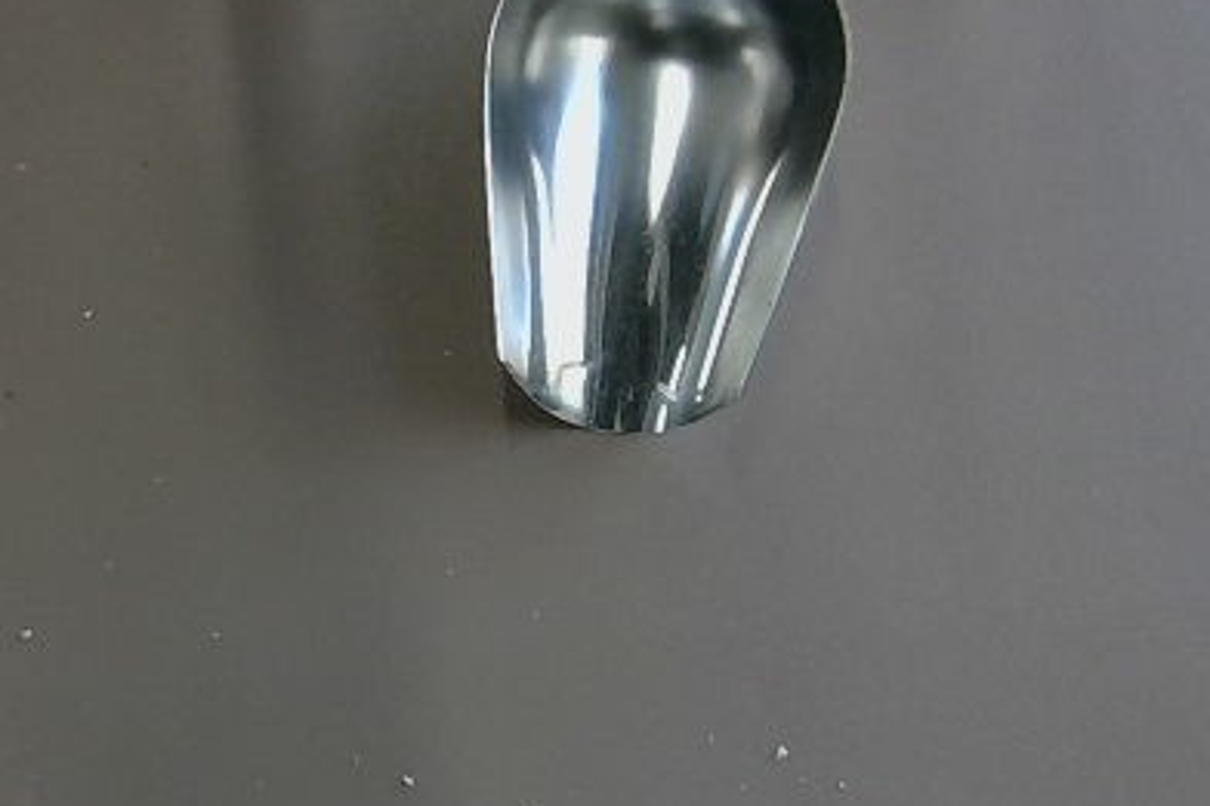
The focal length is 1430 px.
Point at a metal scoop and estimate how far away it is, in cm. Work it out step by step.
Location: (662, 199)
Edge pixels: (489, 35), (844, 35)
Apparent size = 844 - 489 = 355 px
Actual size ~ 9.5 cm
Depth = focal length * actual size / apparent size = 1430 * 9.5 / 355 = 38.3 cm
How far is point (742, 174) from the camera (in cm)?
39.8
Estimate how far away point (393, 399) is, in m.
0.419
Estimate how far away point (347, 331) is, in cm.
42.4
